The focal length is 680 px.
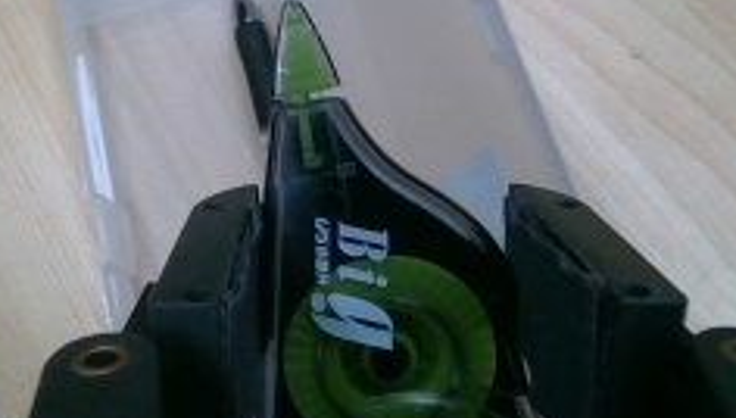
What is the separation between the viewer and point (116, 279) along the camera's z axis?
208 millimetres

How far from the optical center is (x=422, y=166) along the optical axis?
218mm

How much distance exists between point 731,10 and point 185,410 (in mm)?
230

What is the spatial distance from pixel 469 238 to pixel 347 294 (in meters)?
0.019

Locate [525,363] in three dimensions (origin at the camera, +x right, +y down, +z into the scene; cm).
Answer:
(2.1, 2.1, 9.4)

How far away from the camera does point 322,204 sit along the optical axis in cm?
9.3

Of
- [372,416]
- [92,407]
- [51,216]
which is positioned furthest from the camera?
[51,216]

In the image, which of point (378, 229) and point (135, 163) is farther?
point (135, 163)

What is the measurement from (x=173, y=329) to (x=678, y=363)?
0.176ft

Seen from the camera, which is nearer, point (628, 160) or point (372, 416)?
point (372, 416)

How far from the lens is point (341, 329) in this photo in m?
0.091

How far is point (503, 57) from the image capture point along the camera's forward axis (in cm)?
22.8

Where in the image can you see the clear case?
(400, 17)

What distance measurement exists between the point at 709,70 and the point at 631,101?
0.093 ft

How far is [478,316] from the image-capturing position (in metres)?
0.092

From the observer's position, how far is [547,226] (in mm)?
90

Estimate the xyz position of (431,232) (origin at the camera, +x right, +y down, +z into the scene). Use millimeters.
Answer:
(9, 3, 94)

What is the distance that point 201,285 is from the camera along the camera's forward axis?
0.245ft

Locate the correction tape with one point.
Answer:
(375,316)
